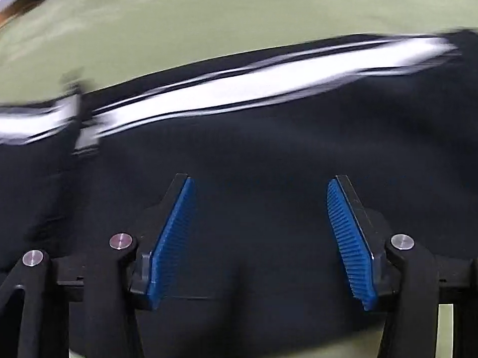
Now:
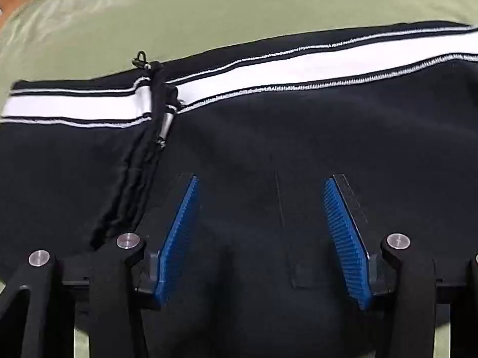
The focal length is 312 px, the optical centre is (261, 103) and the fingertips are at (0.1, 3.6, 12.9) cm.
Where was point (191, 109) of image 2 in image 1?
[109, 134]
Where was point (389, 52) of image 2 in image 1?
[303, 71]
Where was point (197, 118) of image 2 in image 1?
[118, 142]
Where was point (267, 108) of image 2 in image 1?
[187, 131]
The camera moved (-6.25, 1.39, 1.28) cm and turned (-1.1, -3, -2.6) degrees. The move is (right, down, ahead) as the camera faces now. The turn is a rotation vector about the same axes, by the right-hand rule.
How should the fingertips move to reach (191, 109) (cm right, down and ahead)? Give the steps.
Match in image 1: (109, 134)
Lens distortion: too large to triangulate
Depth by eye: about 25.9 cm
Right of the camera = (x - centre x) * depth / focal length = (191 - 261) * 25.9 / 312 = -5.8 cm
Down from the camera = (y - centre y) * depth / focal length = (109 - 103) * 25.9 / 312 = 0.5 cm
From the fingertips = (right, down, depth) - fingertips = (-5.8, 0.5, 25.9) - (0.1, 3.6, 12.9) = (-5.9, -3.1, 13.0) cm
Between the fingers? no
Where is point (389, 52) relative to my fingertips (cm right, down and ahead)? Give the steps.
Match in image 1: (303, 71)
Lens distortion: too large to triangulate
Depth by eye: about 25.5 cm
Right of the camera: about 11.3 cm
Down from the camera: about -4.5 cm
From the fingertips = (right, down, depth) - fingertips = (11.3, -4.5, 25.5) - (0.1, 3.6, 12.9) = (11.2, -8.1, 12.6) cm
Between the fingers? no
